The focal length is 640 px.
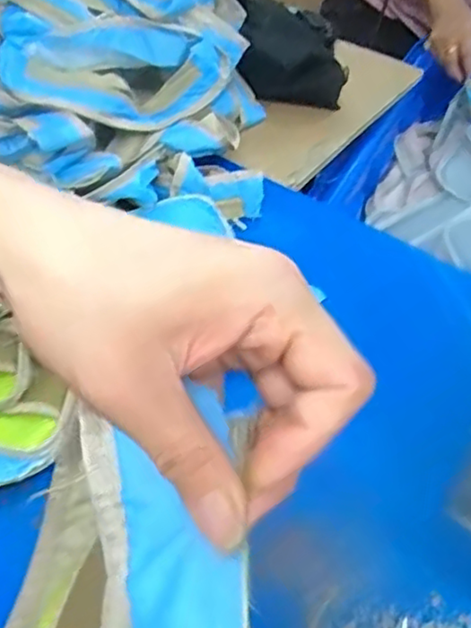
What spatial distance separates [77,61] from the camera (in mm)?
644

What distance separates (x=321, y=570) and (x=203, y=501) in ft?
1.013

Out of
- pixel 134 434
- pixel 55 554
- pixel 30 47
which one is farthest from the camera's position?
pixel 30 47

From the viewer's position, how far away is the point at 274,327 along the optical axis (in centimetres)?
20.6

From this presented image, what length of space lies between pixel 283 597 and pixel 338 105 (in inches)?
25.41

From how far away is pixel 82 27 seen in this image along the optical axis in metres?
0.647

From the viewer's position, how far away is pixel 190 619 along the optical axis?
0.672 ft

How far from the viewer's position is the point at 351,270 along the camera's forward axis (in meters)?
0.669

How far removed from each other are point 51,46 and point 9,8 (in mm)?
64

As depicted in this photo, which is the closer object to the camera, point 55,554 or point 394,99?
point 55,554

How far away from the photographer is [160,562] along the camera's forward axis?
0.215 metres

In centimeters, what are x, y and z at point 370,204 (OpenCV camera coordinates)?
(20.4, -16.7, 97.5)

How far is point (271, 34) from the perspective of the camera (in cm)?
89.3

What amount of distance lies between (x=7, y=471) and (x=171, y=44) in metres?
0.464

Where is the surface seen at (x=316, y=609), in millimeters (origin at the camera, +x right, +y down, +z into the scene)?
(56, 207, 462)

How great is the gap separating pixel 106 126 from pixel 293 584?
46.5 centimetres

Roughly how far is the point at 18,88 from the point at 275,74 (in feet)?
1.288

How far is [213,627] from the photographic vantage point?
20.1 cm

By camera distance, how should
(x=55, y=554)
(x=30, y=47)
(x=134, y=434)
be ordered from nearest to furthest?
1. (x=134, y=434)
2. (x=55, y=554)
3. (x=30, y=47)

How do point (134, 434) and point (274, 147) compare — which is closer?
point (134, 434)

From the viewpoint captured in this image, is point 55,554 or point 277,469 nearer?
point 277,469

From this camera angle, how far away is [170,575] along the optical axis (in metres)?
0.213

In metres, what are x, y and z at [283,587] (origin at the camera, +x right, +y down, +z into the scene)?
(0.035, 0.196, 0.473)
